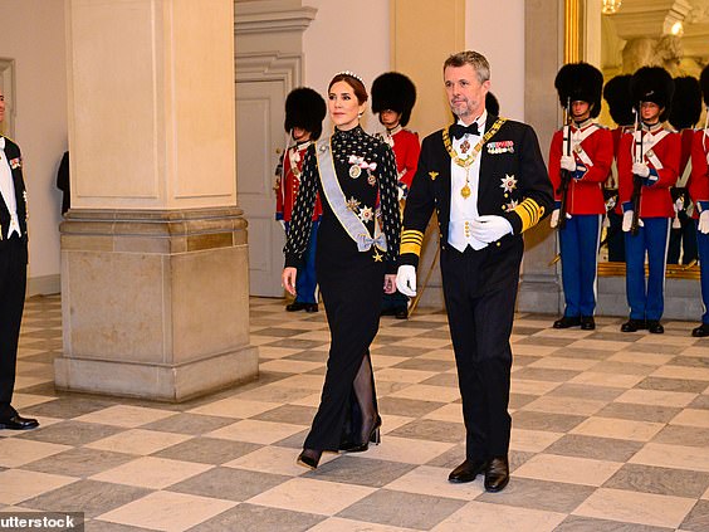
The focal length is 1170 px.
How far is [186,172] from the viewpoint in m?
6.15

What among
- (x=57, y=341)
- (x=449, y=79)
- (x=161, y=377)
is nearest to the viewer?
(x=449, y=79)

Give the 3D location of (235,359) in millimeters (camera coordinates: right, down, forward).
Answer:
(-664, 520, 6518)

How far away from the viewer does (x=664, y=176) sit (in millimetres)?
8602

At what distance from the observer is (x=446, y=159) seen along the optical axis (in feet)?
14.6

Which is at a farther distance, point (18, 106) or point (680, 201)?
point (18, 106)

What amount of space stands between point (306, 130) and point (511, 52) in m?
1.86

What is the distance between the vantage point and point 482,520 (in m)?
4.05

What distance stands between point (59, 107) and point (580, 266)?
220 inches

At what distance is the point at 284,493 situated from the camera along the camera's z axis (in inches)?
173

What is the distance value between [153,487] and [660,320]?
18.5 ft

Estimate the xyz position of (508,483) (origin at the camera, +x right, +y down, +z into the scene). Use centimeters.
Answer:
(60, 84, 451)

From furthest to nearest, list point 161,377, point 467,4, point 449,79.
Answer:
point 467,4 → point 161,377 → point 449,79

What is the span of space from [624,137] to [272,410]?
4198 millimetres

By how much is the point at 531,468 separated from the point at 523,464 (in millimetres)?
63

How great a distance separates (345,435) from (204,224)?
173 cm

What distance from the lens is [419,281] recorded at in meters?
10.1

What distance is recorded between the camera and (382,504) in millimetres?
4242

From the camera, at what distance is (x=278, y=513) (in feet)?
13.6

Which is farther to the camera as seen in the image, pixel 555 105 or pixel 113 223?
pixel 555 105

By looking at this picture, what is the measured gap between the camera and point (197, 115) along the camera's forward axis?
6.22 meters

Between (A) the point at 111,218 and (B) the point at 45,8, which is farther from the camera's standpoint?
(B) the point at 45,8

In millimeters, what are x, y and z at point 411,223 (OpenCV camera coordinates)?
(225, -168, 4577)
